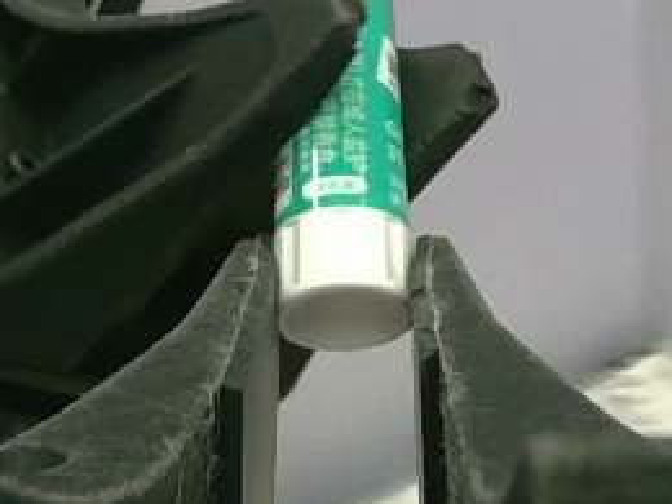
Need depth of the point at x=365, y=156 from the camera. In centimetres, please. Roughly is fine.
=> Approximately 14 centimetres.
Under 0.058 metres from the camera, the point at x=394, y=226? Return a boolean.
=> False
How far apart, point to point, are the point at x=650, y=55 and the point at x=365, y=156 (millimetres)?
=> Approximately 787 millimetres.
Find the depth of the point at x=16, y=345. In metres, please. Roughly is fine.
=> Approximately 0.17 metres.
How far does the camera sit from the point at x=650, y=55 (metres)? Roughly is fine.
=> Approximately 0.86 metres.
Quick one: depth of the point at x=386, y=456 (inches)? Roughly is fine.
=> Approximately 34 inches.
